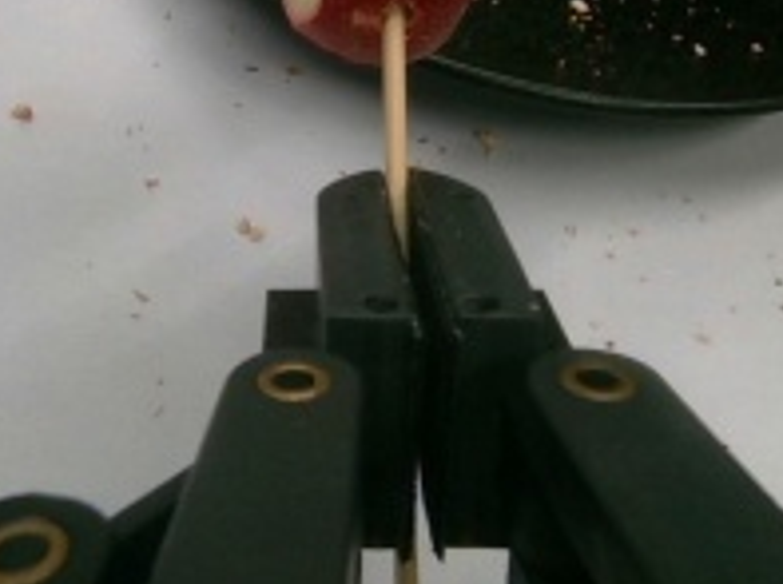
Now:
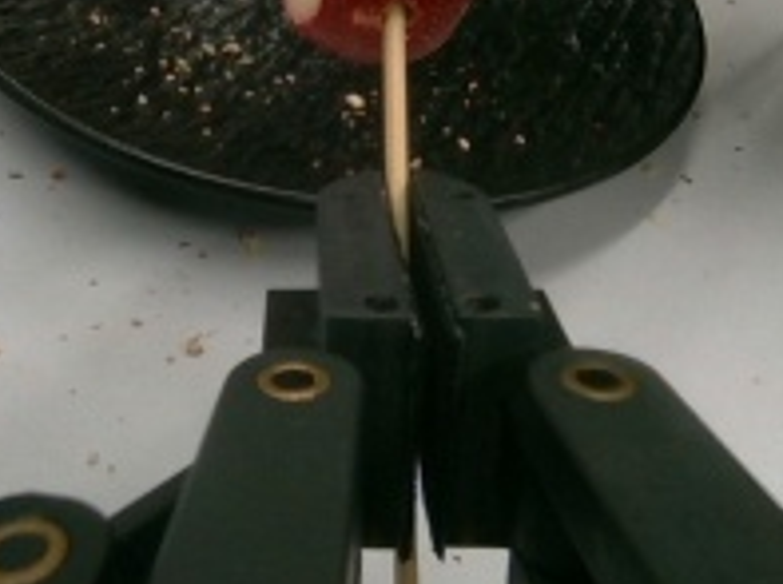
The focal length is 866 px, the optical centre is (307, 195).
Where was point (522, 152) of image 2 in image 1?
[760, 60]
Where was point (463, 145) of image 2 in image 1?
[698, 50]
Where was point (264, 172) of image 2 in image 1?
[516, 69]
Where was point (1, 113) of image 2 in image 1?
[227, 9]
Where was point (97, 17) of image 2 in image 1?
out of view
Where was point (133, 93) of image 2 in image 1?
out of view
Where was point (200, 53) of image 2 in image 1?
out of view
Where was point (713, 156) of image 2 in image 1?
out of view
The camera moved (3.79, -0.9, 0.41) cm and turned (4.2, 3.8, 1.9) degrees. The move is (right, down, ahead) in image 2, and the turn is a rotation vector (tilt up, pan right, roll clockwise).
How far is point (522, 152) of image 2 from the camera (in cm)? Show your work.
Match in image 1: (760, 60)
Lens distortion: small
Without the rotation = (760, 60) rotated by (-4.2, -3.8, -1.9) degrees = (682, 114)
Shift in x = 682 − 522 = 160 px
Pixels from centre = 682 − 307 = 375 px
Depth = (focal length × move right − pixels from centre × move ahead) ÷ shift = (866 × 3.79 − 375 × 0.41) ÷ 160 = (3282.14 − 153.75) ÷ 160 = 3128.39 ÷ 160 = 19.6 cm
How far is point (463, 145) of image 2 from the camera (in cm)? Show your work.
Match in image 1: (698, 50)
Lens distortion: small
Without the rotation = (698, 50) rotated by (-4.2, -3.8, -1.9) degrees = (624, 106)
Shift in x = 624 − 463 = 161 px
Pixels from centre = 624 − 307 = 317 px
Depth = (focal length × move right − pixels from centre × move ahead) ÷ shift = (866 × 3.79 − 317 × 0.41) ÷ 161 = (3282.14 − 129.97) ÷ 161 = 3152.17 ÷ 161 = 19.6 cm
